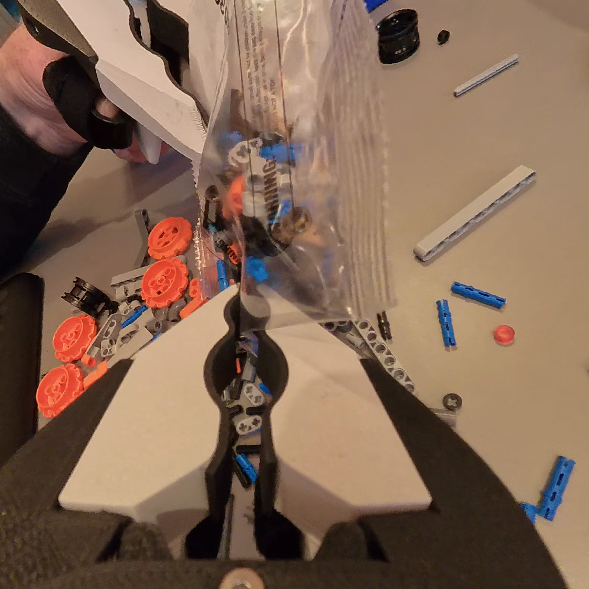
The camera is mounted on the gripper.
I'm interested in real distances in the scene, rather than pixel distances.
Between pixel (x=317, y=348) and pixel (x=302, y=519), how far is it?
4 cm
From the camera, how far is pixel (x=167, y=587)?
5 cm
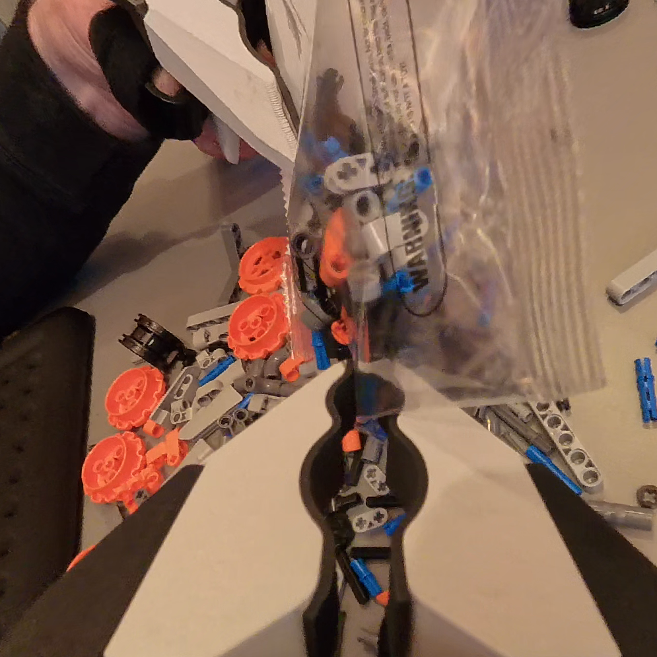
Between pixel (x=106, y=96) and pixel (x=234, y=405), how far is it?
17 cm
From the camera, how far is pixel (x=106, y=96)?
31 cm
